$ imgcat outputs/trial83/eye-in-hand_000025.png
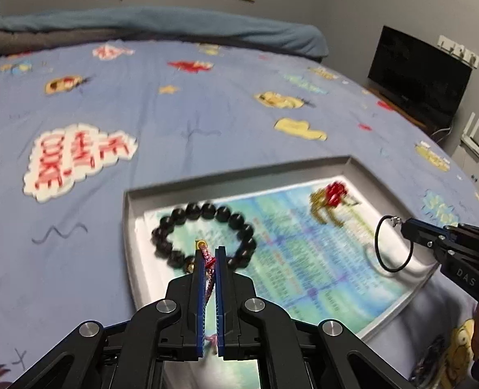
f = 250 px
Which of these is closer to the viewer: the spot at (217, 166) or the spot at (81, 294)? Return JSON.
{"estimate": "spot at (81, 294)"}

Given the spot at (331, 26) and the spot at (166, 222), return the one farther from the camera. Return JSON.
{"estimate": "spot at (331, 26)"}

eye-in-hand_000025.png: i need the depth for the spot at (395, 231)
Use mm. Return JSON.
{"estimate_mm": 272}

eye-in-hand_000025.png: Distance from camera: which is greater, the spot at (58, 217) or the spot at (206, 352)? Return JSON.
{"estimate": "spot at (58, 217)"}

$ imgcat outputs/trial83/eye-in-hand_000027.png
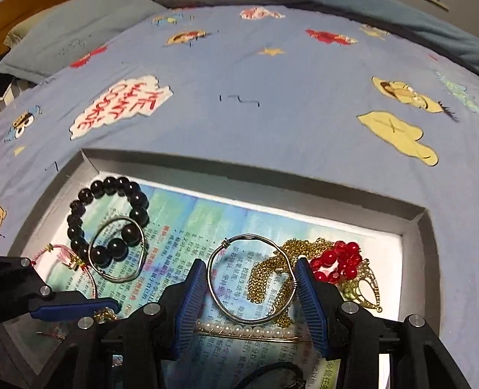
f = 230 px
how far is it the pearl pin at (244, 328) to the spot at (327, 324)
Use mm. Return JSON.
{"estimate_mm": 61}

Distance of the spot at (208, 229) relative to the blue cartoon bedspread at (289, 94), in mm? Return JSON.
{"estimate_mm": 191}

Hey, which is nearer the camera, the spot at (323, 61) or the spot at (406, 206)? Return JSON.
{"estimate": "spot at (406, 206)"}

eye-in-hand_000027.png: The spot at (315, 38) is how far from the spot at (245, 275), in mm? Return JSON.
{"estimate_mm": 523}

